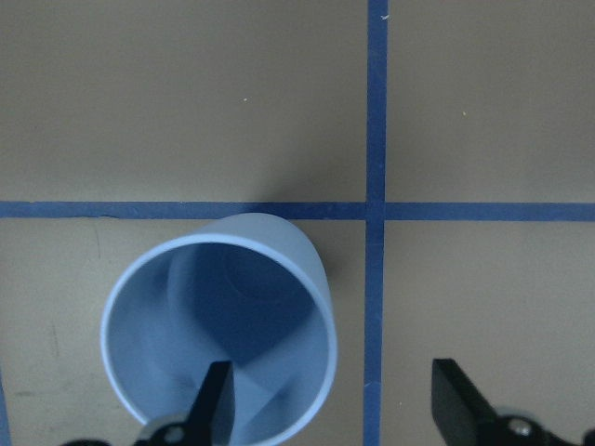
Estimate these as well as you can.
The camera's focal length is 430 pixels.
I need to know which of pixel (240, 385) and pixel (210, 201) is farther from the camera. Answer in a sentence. The more distant is pixel (210, 201).
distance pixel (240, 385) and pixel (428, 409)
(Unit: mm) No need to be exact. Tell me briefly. Best guess: 130 mm.
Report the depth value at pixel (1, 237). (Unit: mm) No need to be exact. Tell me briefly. Roughly 253 mm.
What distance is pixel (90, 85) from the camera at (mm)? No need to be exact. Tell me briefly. Roughly 232 mm.
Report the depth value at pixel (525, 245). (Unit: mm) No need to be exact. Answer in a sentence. It's roughly 229 mm from the lens.
